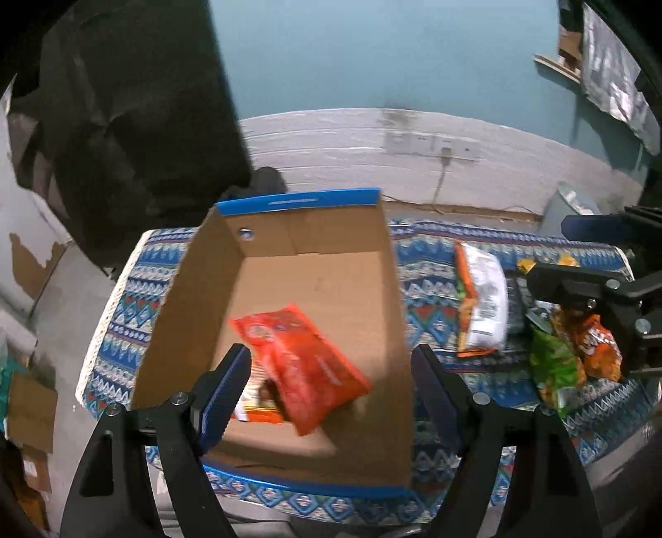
Q: How much distance separates the camera from the spot at column 540, row 315?
A: 24 cm B: 38 cm C: 15 cm
A: A
Q: Of the spot at column 241, row 366 and the spot at column 261, row 477, is the latter farther from the camera?
A: No B: Yes
A: B
Q: Roughly how far is the spot at column 126, row 250 from the spot at column 369, row 106 in the actual scene?
A: 353 cm B: 85 cm C: 42 cm D: 173 cm
A: B
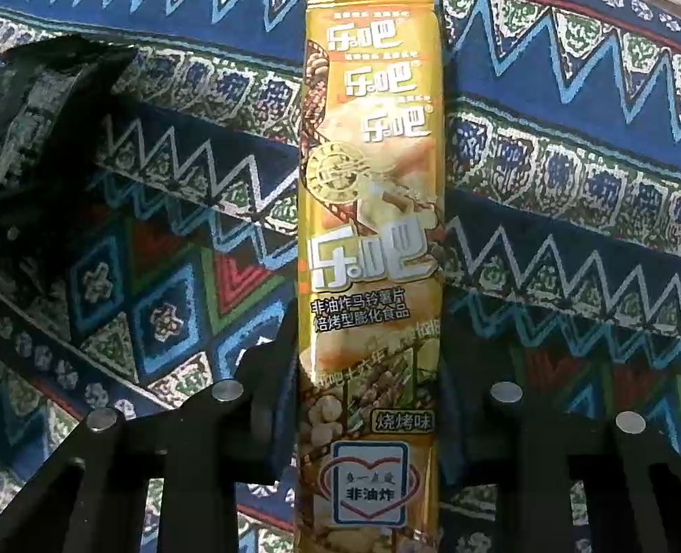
Q: How much distance separates the camera from the spot at column 134, row 36?
A: 15 cm B: 30 cm
A: A
Q: Of the spot at column 409, row 402 and the spot at column 626, row 356, is the latter farther from the camera?
A: Yes B: No
A: A
Q: Roughly how far is the spot at column 409, row 402 from the spot at column 374, row 325 in the actual scene?
A: 2 cm B: 1 cm
A: A
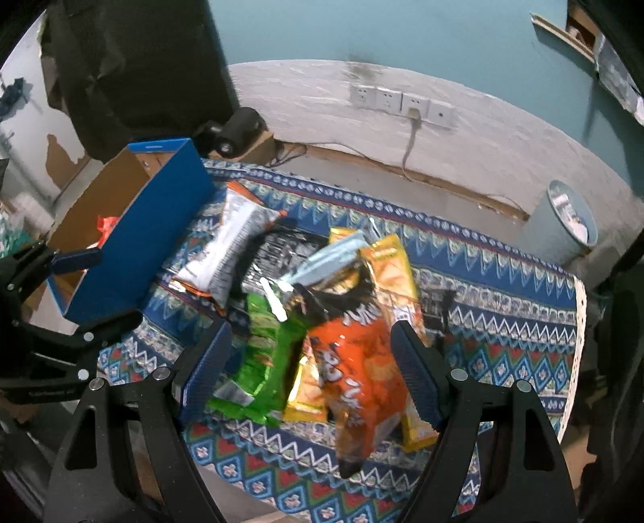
Q: How much distance separates the camera from the spot at column 258, row 264?
A: 6 cm B: 13 cm C: 28 cm D: 60 cm
A: C
Q: Of the spot at column 133, row 266 and the spot at column 213, row 107, is the latter farther from the camera?
A: Yes B: No
A: A
Q: Roughly how far is the spot at column 258, row 264 from the spot at column 170, row 209 in the actual scene?
A: 17 cm B: 9 cm
A: A
